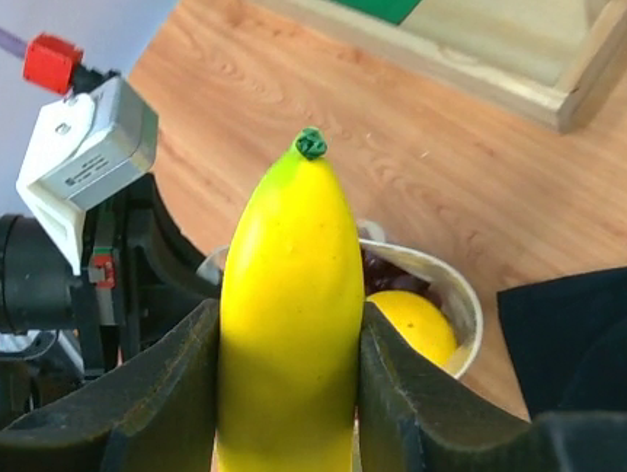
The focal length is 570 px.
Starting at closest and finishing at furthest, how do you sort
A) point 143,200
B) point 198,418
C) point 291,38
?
point 198,418 < point 143,200 < point 291,38

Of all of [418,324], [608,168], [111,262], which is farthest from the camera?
[608,168]

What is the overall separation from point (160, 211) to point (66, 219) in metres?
0.059

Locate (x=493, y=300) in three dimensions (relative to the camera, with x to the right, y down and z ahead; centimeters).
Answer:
(15.5, 5.6, 48.6)

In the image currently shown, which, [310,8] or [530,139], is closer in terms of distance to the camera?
[530,139]

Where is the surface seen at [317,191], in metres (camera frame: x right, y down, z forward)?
(0.001, -0.009, 0.114)

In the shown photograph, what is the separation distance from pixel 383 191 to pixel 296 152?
0.446 meters

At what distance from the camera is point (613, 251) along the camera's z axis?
1.493 feet

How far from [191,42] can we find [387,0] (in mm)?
271

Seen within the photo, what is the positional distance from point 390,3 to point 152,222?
0.428 metres

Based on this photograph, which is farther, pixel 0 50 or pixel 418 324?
pixel 0 50

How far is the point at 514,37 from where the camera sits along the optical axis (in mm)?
529

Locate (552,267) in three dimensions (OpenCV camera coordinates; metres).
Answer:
(0.200, 0.026, 0.473)

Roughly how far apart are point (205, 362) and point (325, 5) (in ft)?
1.745

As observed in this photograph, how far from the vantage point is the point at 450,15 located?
564 mm

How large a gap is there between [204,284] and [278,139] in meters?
0.356

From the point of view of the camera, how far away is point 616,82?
1.592ft

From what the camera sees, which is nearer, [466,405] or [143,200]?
[466,405]

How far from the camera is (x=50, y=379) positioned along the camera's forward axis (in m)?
0.622

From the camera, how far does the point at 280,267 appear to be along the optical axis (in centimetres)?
11.2

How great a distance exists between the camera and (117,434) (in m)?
0.065

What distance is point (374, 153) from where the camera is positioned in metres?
0.572

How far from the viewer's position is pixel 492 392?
47.0cm
